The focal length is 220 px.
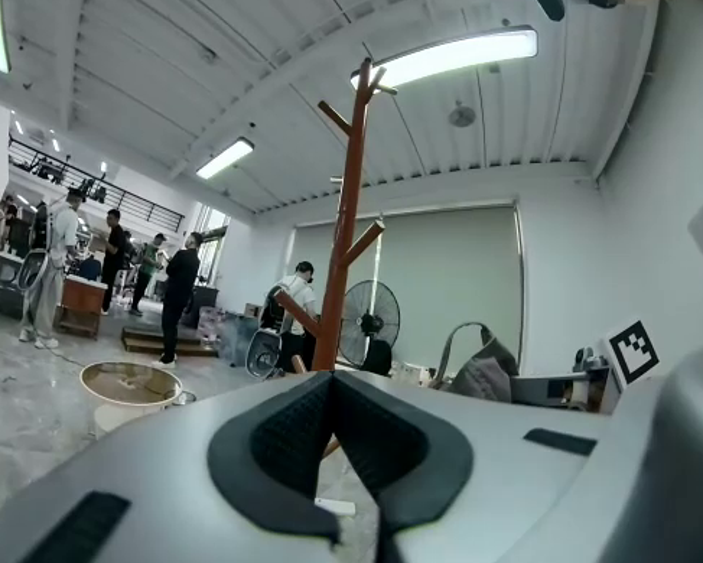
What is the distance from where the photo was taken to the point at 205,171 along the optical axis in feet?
7.08

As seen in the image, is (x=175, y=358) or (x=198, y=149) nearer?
(x=198, y=149)

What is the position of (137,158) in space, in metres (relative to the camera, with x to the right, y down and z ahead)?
(-3.183, -1.832, 2.073)

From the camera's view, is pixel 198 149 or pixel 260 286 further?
pixel 260 286

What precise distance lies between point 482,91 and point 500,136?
58.3 centimetres

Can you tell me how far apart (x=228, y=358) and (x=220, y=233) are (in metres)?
2.88

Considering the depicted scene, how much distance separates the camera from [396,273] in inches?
110.74

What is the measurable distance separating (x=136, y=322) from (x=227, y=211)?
2531 millimetres

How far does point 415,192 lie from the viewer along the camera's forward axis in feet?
8.61

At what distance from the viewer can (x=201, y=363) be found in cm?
258.8

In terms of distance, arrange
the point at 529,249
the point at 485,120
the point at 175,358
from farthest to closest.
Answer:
the point at 175,358 → the point at 529,249 → the point at 485,120

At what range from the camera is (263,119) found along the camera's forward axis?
5.887 ft

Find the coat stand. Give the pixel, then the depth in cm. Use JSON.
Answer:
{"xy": [342, 257], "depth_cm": 33.3}

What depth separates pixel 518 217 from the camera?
2.12 metres

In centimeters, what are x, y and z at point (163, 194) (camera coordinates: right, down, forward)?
(-446.9, -205.9, 387.1)

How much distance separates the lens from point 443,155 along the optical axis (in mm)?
2126

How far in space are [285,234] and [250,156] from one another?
1474mm

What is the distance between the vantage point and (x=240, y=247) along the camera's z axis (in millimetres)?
4124
